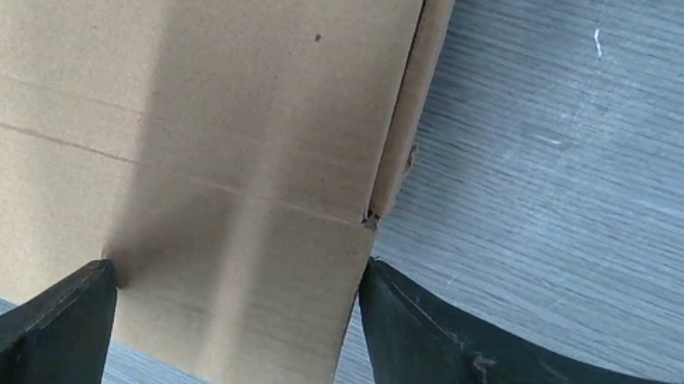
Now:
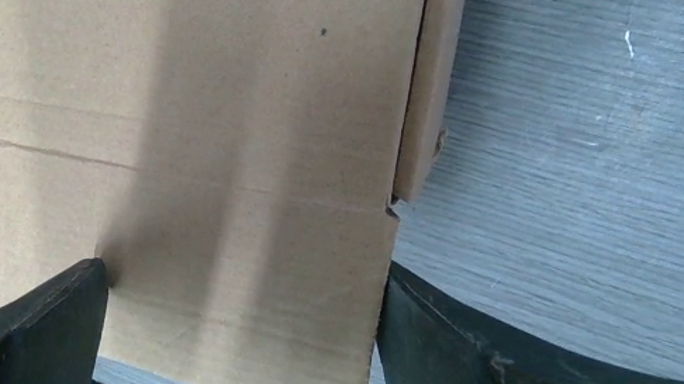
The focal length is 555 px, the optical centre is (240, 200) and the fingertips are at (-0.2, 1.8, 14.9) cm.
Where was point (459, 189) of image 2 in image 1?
[422, 182]
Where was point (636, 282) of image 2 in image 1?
[589, 284]
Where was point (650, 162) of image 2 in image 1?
[610, 163]
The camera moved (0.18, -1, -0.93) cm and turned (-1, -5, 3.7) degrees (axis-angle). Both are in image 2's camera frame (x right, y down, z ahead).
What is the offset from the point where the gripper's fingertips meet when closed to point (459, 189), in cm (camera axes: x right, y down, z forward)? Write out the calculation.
In image 1: (422, 182)
Lens distortion: small
With the camera's turn undone = (422, 182) rotated by (1, 5, -3.7) degrees = (476, 158)
Parallax in y = 158 − 189 = -31 px
Pixels from centre = 158 − 200 = -42 px
Depth = (focal length × move down − pixels from centre × move ahead) ÷ parallax = (555 × (-1) − (-42) × (-0.93)) ÷ (-31) = (-555 − 39.06) ÷ (-31) = -594.06 ÷ (-31) = 19.2 cm
Right of the camera = (x − centre x) × depth ÷ focal length = (459 − 240) × 19.2 ÷ 555 = 7.6 cm
Down from the camera = (y − centre y) × depth ÷ focal length = (189 − 200) × 19.2 ÷ 555 = -0.4 cm
Offset = (right, down, depth) − fingertips = (7.6, -0.4, 19.2) − (-0.2, 1.8, 14.9) = (7.8, -2.2, 4.3) cm
Between the fingers? no
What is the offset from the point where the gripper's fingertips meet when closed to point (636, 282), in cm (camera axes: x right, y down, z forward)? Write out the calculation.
In image 1: (589, 284)
Lens distortion: small
With the camera's turn undone = (589, 284) rotated by (1, 5, -3.7) degrees = (665, 253)
Parallax in x = 665 − 636 = 29 px
Pixels from centre = 665 − 240 = 425 px
Depth = (focal length × move right − pixels from centre × move ahead) ÷ parallax = (555 × 0.18 − 425 × (-0.93)) ÷ 29 = (99.9 − (-395.25)) ÷ 29 = 495.15 ÷ 29 = 17.1 cm
Right of the camera ≈ 12.4 cm
Down from the camera ≈ 2.5 cm
Offset = (right, down, depth) − fingertips = (12.4, 2.5, 17.1) − (-0.2, 1.8, 14.9) = (12.6, 0.7, 2.2) cm
Between the fingers? no
